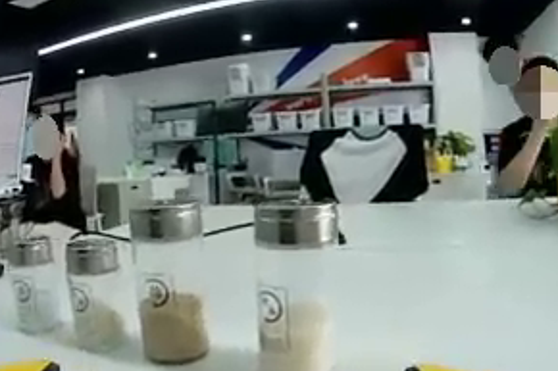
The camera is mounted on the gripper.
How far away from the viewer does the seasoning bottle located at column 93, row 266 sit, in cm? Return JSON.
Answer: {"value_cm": 31}
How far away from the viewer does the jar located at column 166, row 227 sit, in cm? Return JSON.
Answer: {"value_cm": 28}
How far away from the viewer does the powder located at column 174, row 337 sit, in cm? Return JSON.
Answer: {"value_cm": 29}
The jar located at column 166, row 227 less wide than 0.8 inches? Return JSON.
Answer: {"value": false}
